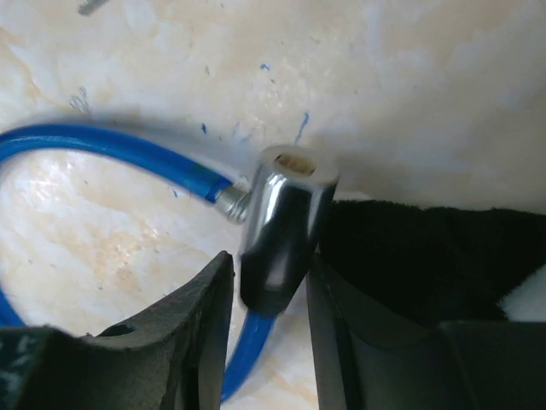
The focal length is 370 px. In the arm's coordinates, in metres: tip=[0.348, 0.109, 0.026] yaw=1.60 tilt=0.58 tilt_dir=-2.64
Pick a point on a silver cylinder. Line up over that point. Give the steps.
Silver cylinder: pixel (295, 177)
Spot straight below the gripper: (271, 258)
Offset right in the image ≈ 0.016 m
Offset up in the image ≈ 0.043 m
Image right, in the arm's axes = (cos(yaw), sin(yaw)) = (cos(1.60), sin(1.60)) = (-0.029, 1.000)
Image up, in the arm's axes = (-sin(yaw), cos(yaw)) = (-1.000, -0.029)
Move = offset right · image right + offset up · image up = 0.016 · (-0.029, 1.000) + 0.043 · (-1.000, -0.029) = (-0.043, 0.015) m
Goal = tip + move = (0.348, 0.109) + (-0.043, 0.015) = (0.305, 0.124) m
Length of the move = √((-0.043)² + 0.015²) = 0.046 m
Lined up before moving (within 0.02 m)? 0.046 ≥ 0.02, so no
